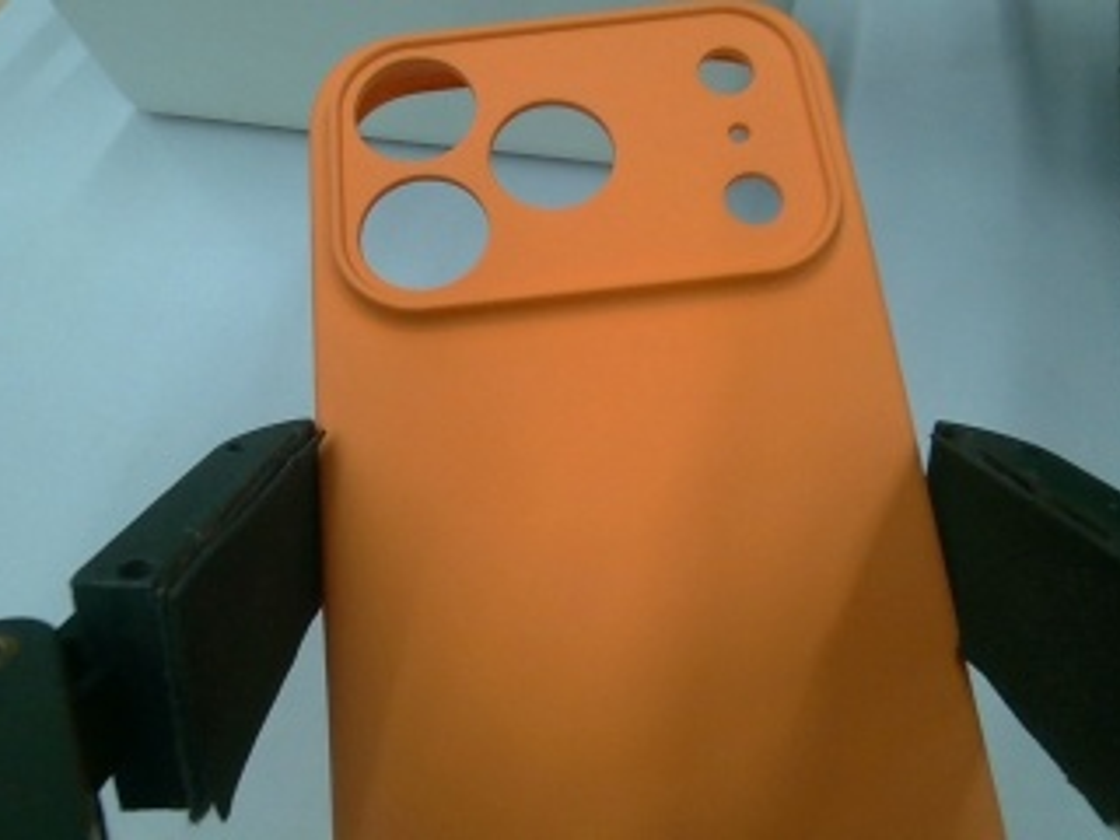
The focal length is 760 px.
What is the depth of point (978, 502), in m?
0.078
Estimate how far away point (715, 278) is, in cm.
9.0
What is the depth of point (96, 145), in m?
0.317
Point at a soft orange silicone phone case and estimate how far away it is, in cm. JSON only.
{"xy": [645, 631], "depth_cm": 8.1}
